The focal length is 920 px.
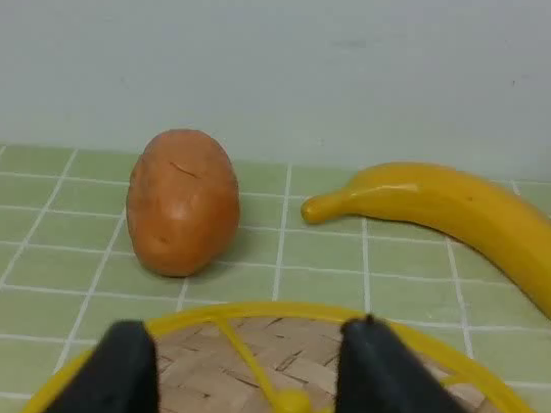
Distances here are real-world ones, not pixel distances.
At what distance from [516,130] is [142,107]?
0.763 feet

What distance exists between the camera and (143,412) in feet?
0.32

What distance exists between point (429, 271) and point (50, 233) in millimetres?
205

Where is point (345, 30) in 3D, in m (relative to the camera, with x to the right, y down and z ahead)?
(0.041, -0.104, 0.541)

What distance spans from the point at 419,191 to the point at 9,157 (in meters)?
0.25

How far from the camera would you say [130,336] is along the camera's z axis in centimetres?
10.7

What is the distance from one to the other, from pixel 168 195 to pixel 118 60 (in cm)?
13.6

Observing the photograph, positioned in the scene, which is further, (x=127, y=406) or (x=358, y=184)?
(x=358, y=184)

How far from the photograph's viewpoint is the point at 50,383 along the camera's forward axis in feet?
1.31

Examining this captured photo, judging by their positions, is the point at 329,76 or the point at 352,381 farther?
the point at 329,76

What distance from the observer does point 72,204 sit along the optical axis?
52.6 centimetres

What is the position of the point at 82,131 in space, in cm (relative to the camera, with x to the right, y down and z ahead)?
(-12.3, -4.8, 57.9)

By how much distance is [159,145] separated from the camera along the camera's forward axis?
0.48 metres

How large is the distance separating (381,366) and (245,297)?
0.36 metres

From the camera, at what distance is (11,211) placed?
1.697 feet

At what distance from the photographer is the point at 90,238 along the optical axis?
499 millimetres

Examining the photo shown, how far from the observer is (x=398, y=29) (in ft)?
1.78

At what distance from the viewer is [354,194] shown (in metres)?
0.53

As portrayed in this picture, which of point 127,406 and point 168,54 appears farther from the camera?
point 168,54

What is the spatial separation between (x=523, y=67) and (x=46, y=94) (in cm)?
29.0

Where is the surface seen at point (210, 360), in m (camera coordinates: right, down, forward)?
(-0.028, 0.066, 0.399)
